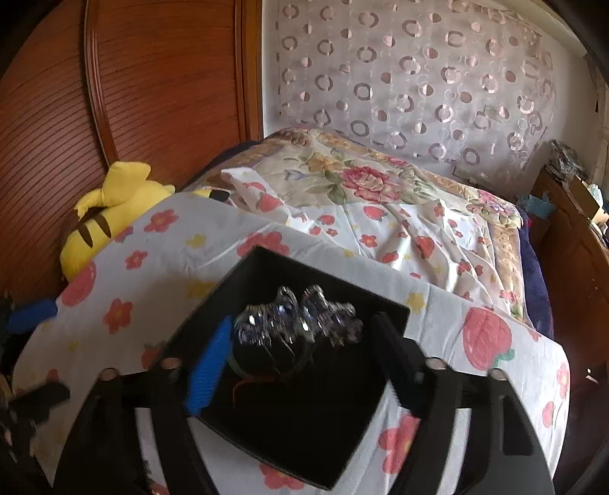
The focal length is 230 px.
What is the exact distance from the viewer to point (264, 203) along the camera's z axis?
2.009ft

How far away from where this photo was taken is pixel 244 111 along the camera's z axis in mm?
1004

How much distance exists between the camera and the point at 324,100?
1614 mm

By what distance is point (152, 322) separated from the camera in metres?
0.190

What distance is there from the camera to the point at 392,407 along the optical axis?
0.147 meters

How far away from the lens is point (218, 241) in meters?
0.265

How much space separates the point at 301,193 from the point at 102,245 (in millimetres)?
657

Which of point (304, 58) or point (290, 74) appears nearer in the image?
point (304, 58)

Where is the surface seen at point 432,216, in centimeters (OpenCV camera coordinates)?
(45.6, -14.4, 73.2)

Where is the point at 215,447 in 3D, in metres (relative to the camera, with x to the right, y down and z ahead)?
(-0.066, 0.142, 0.122)

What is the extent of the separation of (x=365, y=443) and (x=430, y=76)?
192.4 cm

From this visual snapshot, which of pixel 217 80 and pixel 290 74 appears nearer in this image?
pixel 217 80

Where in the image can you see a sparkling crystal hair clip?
(297, 324)

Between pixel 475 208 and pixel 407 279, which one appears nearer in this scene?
pixel 407 279

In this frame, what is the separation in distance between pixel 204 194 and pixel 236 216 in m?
0.393

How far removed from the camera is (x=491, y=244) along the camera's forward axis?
2.199 feet

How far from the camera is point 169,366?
65mm

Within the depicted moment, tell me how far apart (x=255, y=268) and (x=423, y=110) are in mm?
1834
